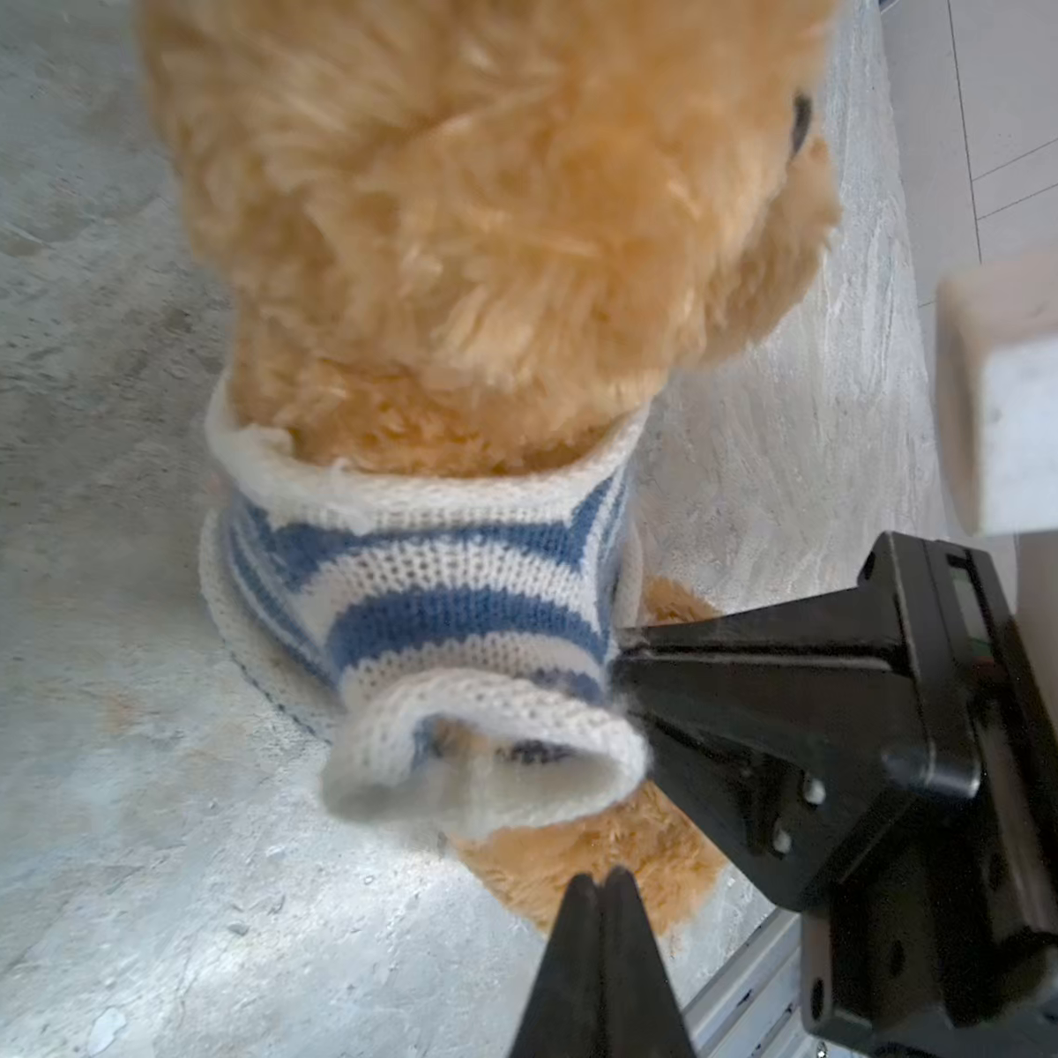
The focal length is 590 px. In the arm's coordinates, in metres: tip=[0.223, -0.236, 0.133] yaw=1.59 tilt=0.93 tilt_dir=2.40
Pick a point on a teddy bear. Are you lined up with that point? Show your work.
Teddy bear: pixel (512, 204)
Spot straight below the gripper: (314, 785)
Gap right in the picture ≈ -0.035 m, after correcting for the viewing angle (in raw pixels, the point is right of the landing spot)
Gap up in the picture ≈ 0.082 m
Picture right, in the arm's axes = (cos(yaw), sin(yaw)) = (cos(1.59), sin(1.59)) = (-0.019, 1.000)
Picture up, in the arm's axes = (-sin(yaw), cos(yaw)) = (-1.000, -0.019)
Move = gap right × picture right + gap up × picture up = -0.035 × (-0.019, 1.000) + 0.082 × (-1.000, -0.019) = (-0.081, -0.037) m
Target = tip + move = (0.223, -0.236) + (-0.081, -0.037) = (0.142, -0.273) m
Distance to move = √((-0.081)² + (-0.037)²) = 0.089 m
Lined up (within 0.02 m)? 0.089 ≥ 0.02, so no
